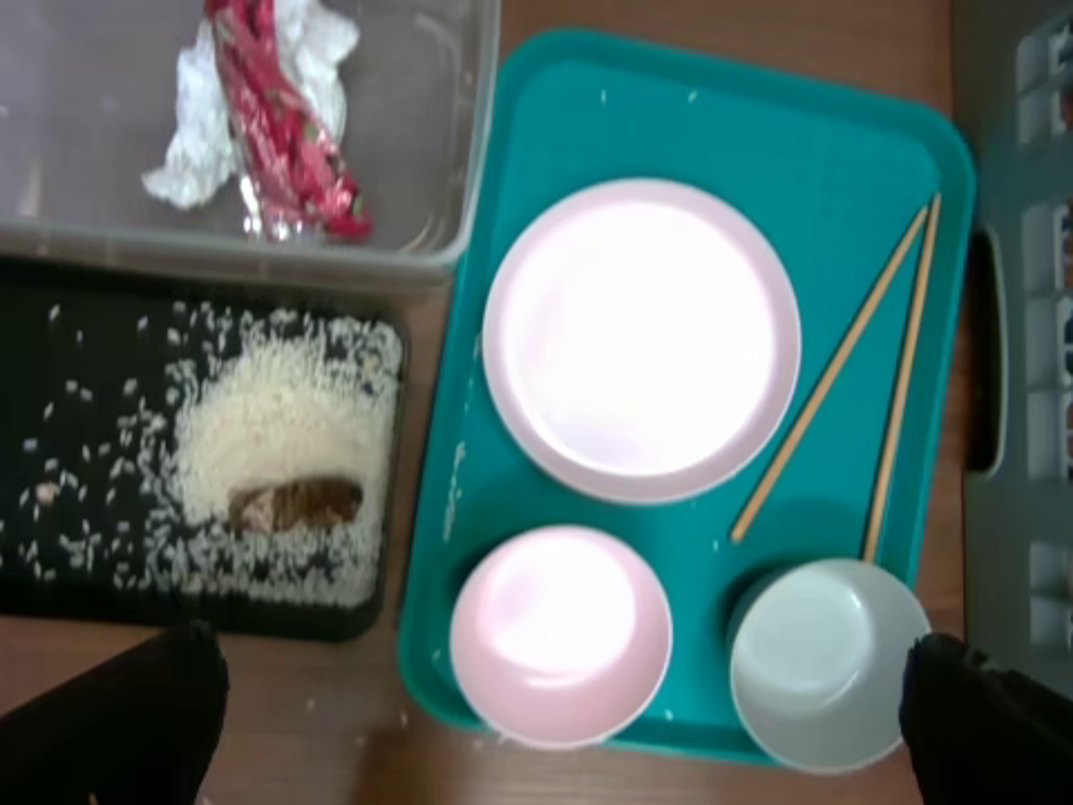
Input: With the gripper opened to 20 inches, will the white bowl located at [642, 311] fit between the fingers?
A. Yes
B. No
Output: A
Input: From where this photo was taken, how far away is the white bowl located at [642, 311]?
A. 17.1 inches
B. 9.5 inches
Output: A
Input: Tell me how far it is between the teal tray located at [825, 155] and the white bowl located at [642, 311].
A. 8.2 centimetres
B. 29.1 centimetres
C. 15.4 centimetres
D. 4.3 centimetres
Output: C
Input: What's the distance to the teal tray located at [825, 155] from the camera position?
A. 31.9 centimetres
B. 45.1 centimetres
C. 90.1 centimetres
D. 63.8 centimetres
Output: B
